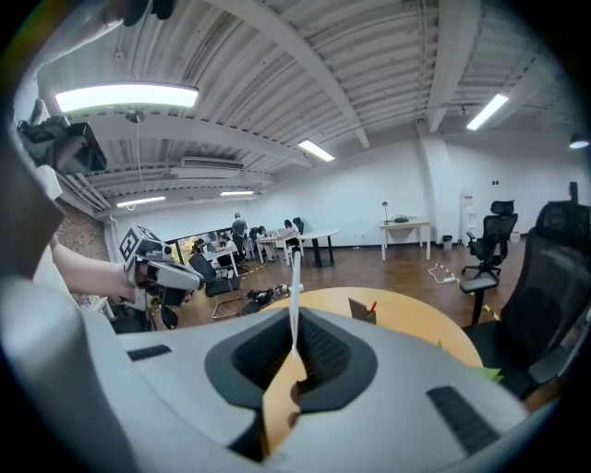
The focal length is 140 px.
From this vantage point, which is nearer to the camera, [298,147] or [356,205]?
[298,147]

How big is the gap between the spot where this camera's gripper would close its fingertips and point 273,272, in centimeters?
347.8

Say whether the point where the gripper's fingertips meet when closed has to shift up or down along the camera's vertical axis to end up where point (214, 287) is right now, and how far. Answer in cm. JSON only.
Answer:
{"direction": "down", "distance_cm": 76.3}

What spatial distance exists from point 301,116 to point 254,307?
3330 millimetres

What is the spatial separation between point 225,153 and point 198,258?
7.941ft

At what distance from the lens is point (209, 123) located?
163.0 cm

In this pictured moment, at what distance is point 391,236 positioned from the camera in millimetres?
3218

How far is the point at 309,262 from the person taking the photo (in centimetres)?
362.6

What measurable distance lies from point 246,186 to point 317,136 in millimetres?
3798

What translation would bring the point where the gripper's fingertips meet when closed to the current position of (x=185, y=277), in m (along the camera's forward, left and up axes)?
(0.087, 0.177, -0.020)

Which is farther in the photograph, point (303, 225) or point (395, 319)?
point (303, 225)

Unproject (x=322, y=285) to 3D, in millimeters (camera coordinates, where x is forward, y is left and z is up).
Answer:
(2338, -496, -907)

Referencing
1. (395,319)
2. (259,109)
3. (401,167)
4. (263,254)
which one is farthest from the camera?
(263,254)

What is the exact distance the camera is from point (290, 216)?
5.036m

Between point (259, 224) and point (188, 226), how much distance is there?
2.897 metres

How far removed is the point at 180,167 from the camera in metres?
2.157

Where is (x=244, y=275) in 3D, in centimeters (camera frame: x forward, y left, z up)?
(355.2, 135.8, -111.6)

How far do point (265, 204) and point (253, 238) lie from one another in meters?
1.611

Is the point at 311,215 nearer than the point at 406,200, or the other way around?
the point at 406,200

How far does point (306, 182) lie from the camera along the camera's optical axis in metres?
4.327

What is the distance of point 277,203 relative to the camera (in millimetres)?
5243

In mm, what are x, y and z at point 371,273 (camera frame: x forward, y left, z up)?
(2296, -1405, -720)

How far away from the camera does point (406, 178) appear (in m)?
2.693

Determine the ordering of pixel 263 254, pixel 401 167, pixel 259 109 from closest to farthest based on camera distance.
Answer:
pixel 259 109 < pixel 401 167 < pixel 263 254

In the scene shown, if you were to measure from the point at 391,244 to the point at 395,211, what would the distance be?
34.72 inches

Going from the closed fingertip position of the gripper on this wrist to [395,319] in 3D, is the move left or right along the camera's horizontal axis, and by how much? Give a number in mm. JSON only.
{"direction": "right", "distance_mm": 440}

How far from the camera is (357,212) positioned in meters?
3.628
